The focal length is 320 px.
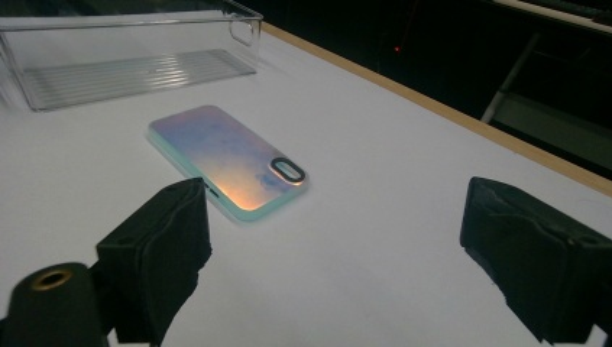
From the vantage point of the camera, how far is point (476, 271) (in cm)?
22.4

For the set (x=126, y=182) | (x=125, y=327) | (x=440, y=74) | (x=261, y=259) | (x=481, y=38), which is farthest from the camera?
(x=440, y=74)

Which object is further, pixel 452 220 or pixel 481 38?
pixel 481 38

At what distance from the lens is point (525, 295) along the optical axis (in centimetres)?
7.0

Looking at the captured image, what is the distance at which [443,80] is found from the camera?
166.5cm

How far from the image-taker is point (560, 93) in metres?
1.464

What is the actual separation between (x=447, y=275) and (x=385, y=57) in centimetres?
190.0

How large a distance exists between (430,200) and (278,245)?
147 millimetres

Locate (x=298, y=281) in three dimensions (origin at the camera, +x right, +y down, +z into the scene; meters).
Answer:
(-0.004, 0.067, 0.195)

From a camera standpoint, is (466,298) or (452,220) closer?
(466,298)

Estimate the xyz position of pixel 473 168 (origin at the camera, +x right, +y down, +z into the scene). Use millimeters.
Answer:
(178, -5, 333)

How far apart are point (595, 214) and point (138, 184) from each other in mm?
411

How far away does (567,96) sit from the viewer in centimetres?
145.8

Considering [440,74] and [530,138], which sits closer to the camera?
[530,138]

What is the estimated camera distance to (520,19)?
0.917m

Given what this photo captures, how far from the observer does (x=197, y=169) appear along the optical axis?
24.9 cm

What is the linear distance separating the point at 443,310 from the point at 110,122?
31.3 centimetres

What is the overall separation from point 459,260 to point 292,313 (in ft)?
0.429

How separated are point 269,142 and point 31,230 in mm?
189

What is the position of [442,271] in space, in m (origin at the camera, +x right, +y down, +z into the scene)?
(0.095, 0.068, 0.220)

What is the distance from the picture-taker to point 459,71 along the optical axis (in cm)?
159.3

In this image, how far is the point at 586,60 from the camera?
4.450 feet

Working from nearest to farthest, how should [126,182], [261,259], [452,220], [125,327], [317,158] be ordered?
[125,327] → [261,259] → [126,182] → [452,220] → [317,158]
